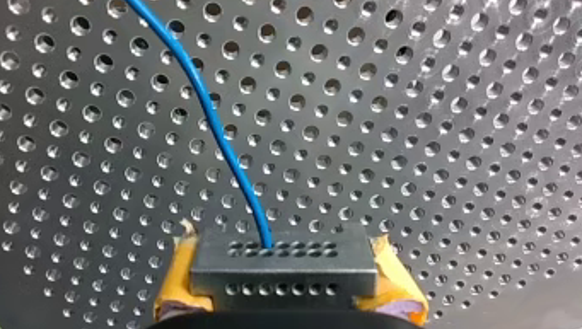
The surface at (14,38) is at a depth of 246 mm.
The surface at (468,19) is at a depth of 268 mm.
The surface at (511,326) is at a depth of 379 mm.
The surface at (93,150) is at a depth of 277 mm.
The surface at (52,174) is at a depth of 283 mm.
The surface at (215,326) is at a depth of 76 mm.
